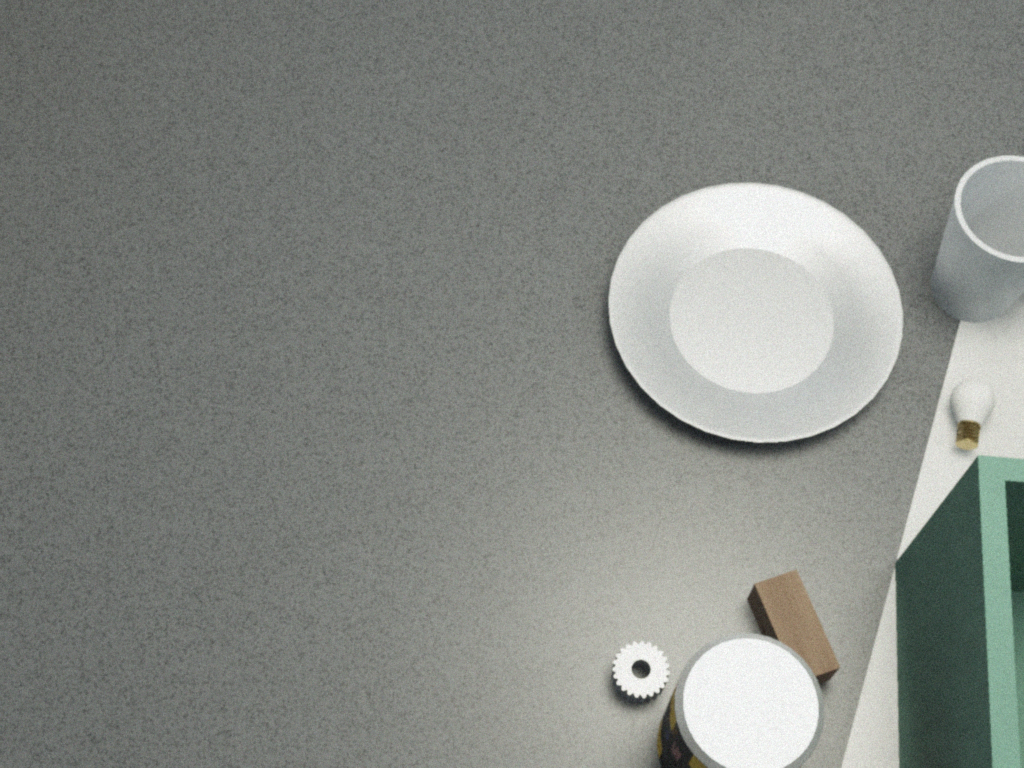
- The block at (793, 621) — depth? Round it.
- 80 cm.
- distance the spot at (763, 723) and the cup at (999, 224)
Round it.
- 38 cm.
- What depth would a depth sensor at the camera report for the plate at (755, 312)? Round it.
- 91 cm.
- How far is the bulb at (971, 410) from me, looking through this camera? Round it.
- 86 cm.
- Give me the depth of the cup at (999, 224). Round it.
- 90 cm.
